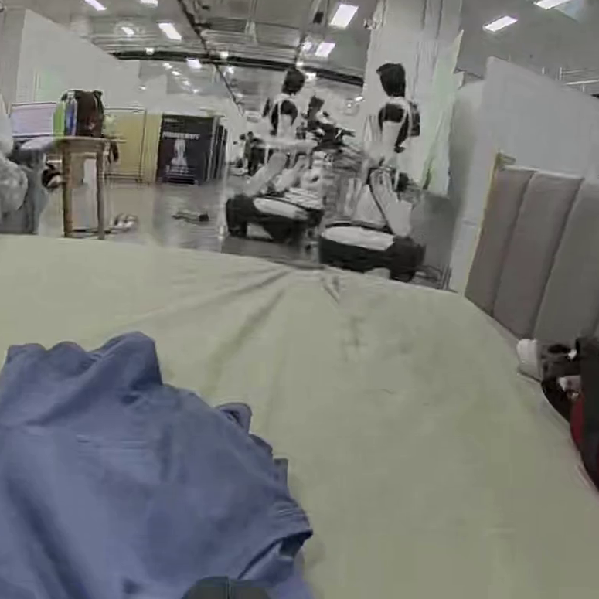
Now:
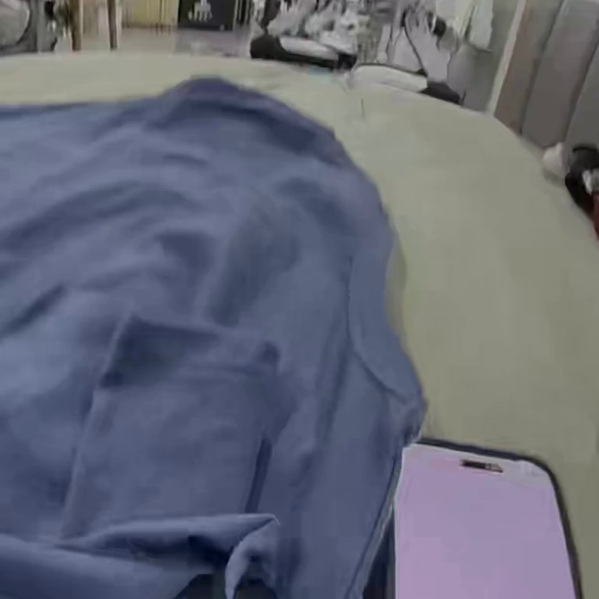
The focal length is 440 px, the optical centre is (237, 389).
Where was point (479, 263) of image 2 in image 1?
[475, 536]
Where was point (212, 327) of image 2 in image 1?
out of view
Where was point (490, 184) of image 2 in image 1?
[476, 413]
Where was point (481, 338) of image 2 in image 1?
out of view
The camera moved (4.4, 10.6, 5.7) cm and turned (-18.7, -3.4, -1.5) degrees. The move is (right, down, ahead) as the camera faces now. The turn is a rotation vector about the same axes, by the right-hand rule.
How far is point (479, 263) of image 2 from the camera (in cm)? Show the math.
In image 1: (475, 536)
Lens distortion: too large to triangulate
Estimated depth ≈ 26.2 cm
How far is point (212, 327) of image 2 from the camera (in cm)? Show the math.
In image 1: out of view, so can't triangulate
Estimated depth ≈ 16.9 cm
